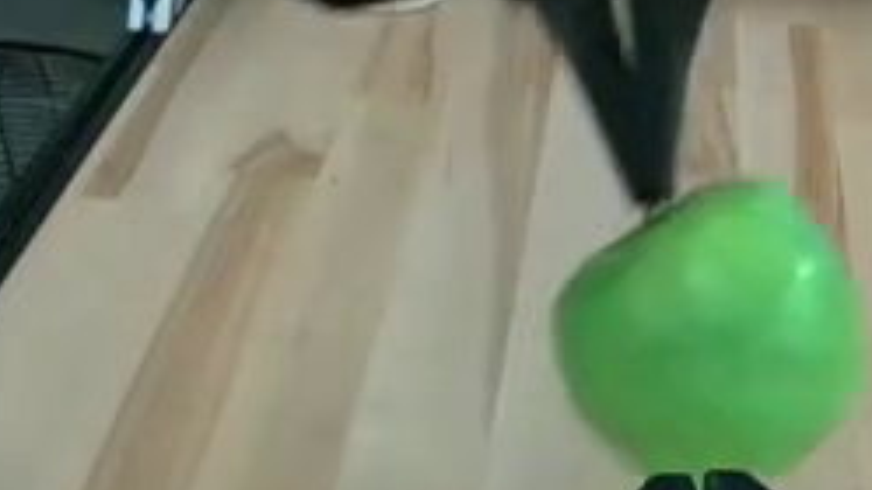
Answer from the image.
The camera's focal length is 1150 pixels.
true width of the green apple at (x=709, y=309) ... 7.6 cm
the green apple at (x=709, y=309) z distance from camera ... 27.7 cm
